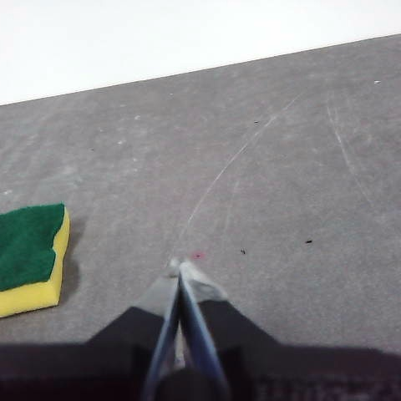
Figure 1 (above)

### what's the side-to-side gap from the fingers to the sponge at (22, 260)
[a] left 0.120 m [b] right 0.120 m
[a] left 0.120 m

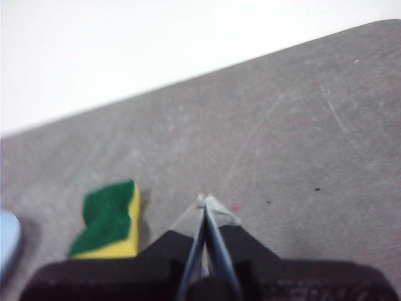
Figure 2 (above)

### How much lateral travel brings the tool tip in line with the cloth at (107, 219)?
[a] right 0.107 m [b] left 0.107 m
[b] left 0.107 m

